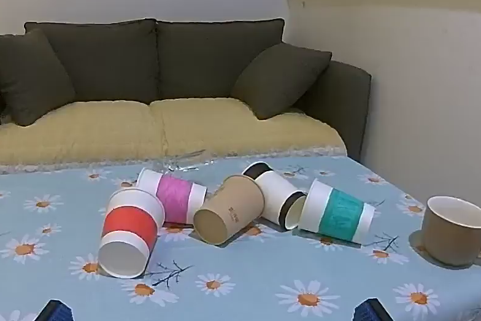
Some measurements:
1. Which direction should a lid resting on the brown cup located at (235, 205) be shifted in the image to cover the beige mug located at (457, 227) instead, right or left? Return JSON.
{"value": "right"}
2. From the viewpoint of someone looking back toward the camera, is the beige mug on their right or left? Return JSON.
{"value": "left"}
